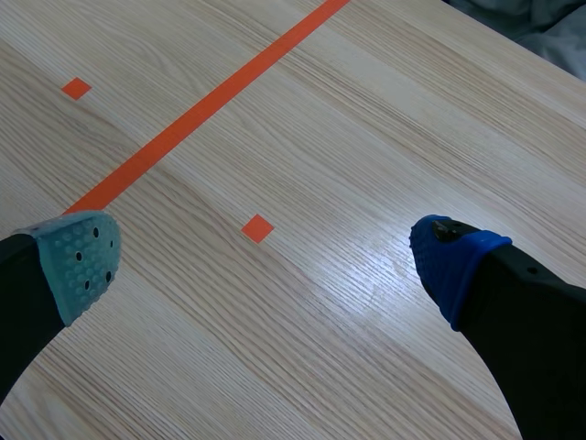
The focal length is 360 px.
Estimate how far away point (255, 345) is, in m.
0.262
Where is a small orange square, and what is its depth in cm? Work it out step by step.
Position in the image: (257, 228)
Edges: (249, 237), (266, 220)
Apparent span = sqrt((266 - 249)**2 + (237 - 220)**2) = 24 px
Physical span ~ 2.0 cm
Depth = focal length * physical span / apparent span = 360 * 2.0 / 24 = 30.0 cm
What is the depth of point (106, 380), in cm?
23.9
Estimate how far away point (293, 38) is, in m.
0.392
